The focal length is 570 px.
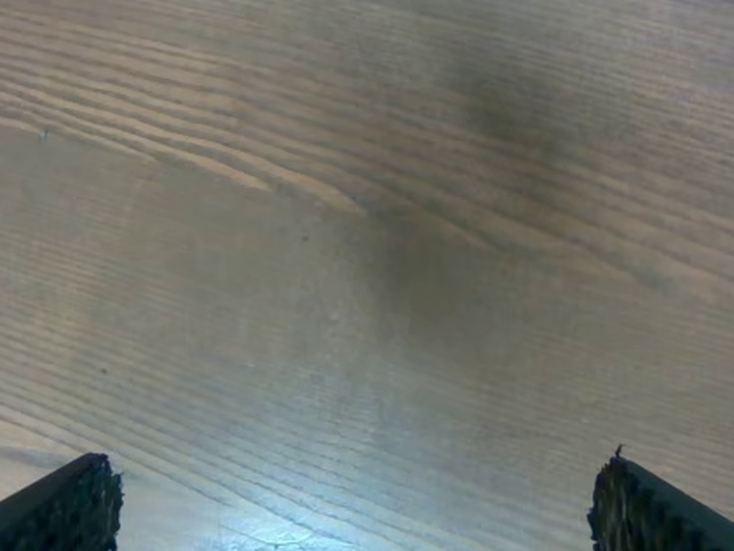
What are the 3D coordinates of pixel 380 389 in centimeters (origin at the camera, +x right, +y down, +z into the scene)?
(0.8, 6.5, 32.0)

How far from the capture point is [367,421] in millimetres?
316

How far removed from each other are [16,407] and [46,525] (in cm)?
30.2

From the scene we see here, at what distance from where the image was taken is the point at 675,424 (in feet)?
1.016

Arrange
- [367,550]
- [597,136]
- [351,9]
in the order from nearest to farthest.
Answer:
[367,550], [597,136], [351,9]

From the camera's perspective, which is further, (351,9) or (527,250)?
(351,9)

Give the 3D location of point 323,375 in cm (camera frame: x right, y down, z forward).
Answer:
(-2.5, 5.7, 32.3)

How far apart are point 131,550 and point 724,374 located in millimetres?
343

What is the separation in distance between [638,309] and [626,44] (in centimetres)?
17.1

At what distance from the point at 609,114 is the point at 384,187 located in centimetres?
14.7

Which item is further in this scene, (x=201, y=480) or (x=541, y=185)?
(x=541, y=185)

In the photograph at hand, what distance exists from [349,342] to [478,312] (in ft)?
0.250

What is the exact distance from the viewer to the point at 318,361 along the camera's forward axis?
32.4cm

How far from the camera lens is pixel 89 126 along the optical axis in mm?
363

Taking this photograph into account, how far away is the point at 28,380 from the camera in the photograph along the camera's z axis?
1.076 ft

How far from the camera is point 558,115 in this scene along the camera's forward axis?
1.159ft

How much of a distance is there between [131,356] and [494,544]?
0.753 feet

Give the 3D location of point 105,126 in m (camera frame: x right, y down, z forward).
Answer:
(-0.168, -0.096, 0.363)

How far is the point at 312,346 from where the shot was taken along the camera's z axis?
32.7 centimetres

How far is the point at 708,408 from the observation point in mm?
311

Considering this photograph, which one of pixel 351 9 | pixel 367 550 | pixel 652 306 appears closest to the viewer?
pixel 367 550

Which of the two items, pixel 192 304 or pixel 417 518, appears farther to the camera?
pixel 192 304

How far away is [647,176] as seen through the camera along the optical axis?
0.342 m
